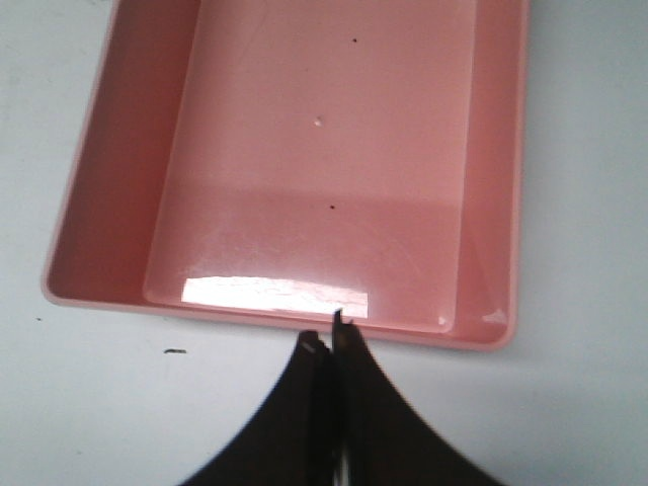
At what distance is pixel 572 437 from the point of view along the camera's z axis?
12.60 inches

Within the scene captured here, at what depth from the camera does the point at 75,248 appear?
27.7cm

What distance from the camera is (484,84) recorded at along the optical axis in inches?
13.20

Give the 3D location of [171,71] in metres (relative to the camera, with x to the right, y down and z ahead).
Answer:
(-0.110, -0.118, 0.371)

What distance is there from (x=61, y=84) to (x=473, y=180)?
1.088ft

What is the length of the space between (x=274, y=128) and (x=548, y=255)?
0.719 feet

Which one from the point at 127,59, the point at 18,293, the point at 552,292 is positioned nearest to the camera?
the point at 127,59

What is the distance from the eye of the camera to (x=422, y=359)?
0.336m

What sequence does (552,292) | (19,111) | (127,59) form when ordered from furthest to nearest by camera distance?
(19,111) → (552,292) → (127,59)

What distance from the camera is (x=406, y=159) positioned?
371mm

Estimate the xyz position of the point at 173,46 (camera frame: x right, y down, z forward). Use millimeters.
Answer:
(-109, -137, 371)

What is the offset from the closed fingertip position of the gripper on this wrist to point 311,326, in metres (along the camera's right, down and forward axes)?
(-0.008, 0.019, 0.148)

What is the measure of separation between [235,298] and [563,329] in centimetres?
22.4

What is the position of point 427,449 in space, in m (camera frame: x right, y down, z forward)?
(0.015, 0.030, 0.069)

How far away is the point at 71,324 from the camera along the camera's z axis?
0.358m

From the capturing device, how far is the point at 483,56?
349 millimetres

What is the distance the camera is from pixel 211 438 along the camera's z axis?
333 millimetres

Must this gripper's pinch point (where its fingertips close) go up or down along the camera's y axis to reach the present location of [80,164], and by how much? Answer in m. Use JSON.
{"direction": "up", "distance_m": 0.068}

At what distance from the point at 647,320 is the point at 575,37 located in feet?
0.713

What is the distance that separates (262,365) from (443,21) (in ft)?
0.971

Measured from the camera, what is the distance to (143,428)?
33.7 centimetres

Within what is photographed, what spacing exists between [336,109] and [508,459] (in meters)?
0.269

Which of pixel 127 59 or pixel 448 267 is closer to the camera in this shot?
pixel 127 59

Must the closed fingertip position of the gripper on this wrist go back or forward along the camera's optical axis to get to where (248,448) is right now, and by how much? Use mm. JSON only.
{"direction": "back", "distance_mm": 47}

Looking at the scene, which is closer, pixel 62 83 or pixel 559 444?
pixel 559 444

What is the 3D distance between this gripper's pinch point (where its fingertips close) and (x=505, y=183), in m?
0.181
